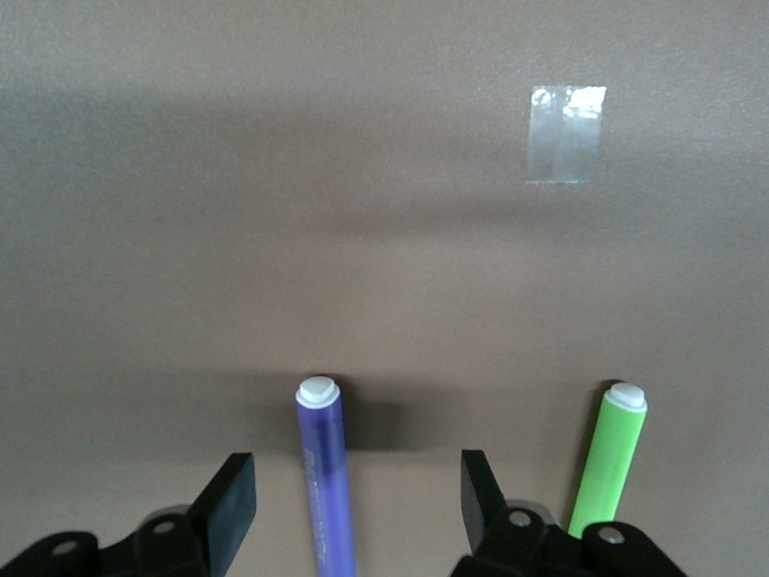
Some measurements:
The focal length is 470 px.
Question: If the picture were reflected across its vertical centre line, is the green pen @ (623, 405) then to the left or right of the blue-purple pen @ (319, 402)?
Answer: left

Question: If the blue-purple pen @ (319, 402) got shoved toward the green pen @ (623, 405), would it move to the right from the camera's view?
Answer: yes

